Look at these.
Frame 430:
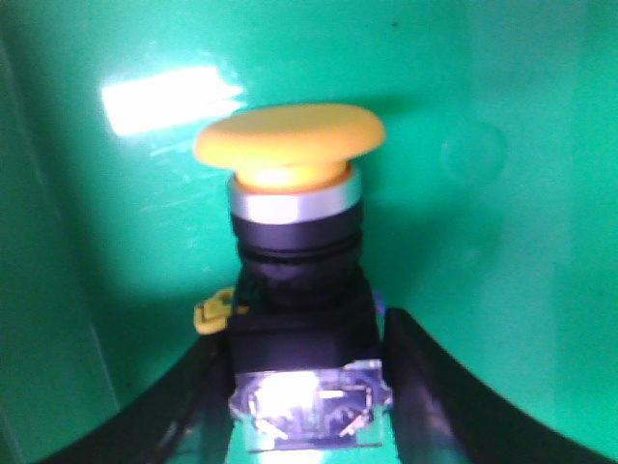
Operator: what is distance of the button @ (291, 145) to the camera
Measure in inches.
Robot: 3.5 in
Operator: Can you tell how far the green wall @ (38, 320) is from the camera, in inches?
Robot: 4.8 in
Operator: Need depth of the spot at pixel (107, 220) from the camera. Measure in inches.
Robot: 5.1 in
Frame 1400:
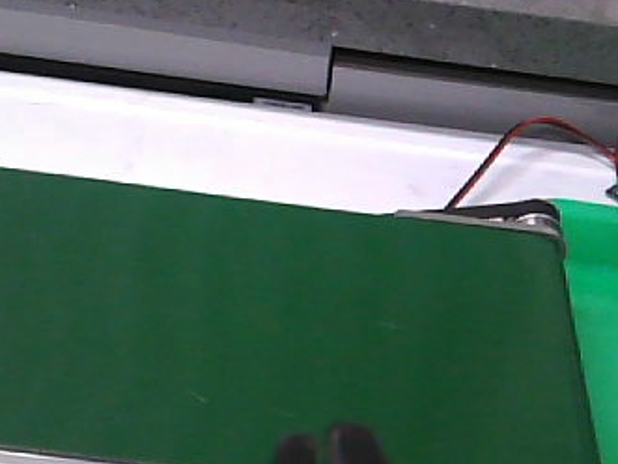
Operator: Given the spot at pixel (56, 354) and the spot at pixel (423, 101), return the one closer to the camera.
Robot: the spot at pixel (56, 354)
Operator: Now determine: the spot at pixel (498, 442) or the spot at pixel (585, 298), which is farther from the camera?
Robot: the spot at pixel (585, 298)
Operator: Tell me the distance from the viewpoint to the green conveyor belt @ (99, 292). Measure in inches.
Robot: 14.2 in
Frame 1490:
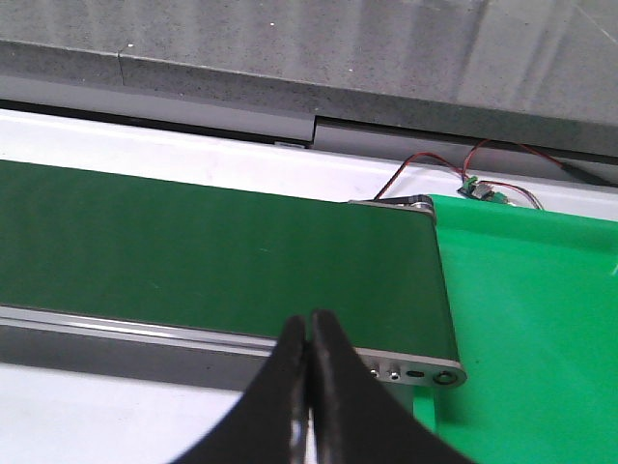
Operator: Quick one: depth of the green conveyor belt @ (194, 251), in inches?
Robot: 13.9 in
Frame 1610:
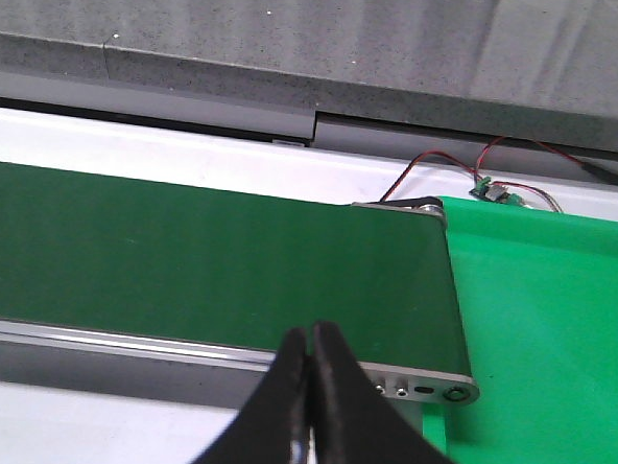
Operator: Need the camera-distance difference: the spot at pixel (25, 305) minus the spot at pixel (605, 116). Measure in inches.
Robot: -7.8 in
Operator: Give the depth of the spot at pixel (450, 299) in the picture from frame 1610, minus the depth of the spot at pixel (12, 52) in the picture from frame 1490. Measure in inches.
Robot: -6.7 in
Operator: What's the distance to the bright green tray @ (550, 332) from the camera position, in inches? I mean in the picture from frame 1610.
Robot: 16.3 in
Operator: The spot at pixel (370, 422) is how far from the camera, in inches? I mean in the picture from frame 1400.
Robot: 12.8 in
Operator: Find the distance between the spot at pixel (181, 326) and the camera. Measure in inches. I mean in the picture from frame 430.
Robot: 5.4 in
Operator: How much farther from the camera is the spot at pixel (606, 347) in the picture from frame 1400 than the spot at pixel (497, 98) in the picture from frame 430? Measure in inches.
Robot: 12.9 in
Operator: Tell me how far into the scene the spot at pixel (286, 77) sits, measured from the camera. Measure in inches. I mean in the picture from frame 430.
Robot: 4.7 in
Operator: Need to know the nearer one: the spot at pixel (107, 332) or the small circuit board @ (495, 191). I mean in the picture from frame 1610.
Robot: the spot at pixel (107, 332)
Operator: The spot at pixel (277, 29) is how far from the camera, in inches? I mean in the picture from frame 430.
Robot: 4.6 in
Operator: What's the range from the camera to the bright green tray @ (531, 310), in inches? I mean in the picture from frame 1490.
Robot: 16.6 in
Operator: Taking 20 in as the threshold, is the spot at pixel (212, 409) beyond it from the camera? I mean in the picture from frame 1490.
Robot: no
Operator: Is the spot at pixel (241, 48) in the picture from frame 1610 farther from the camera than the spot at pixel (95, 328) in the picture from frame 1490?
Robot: yes
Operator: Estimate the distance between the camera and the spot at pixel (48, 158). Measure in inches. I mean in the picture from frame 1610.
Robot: 20.7 in
